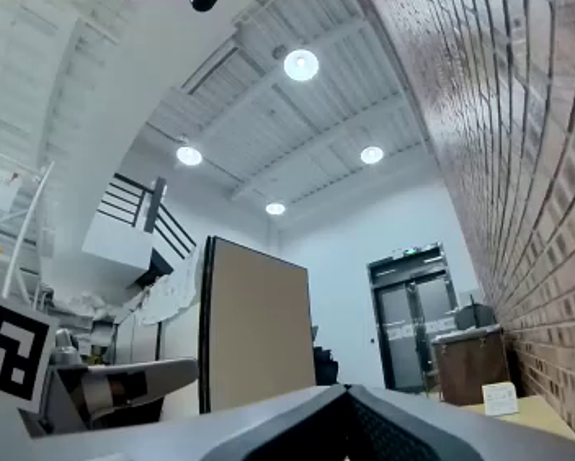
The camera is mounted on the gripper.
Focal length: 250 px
Input: What's the camera's distance to the surface at (441, 311)? Use a full sentence.
Output: From the look of it, the surface at (441, 311) is 4.25 metres from the camera.
Input: camera to the surface at (448, 270) distance pls
Use a full sentence.
Output: Looking through the camera, the surface at (448, 270) is about 4.37 metres away.
Input: Report the depth value at the surface at (198, 115). Use a full sentence.
Output: Seen from the camera, the surface at (198, 115) lies at a depth of 5.02 metres.
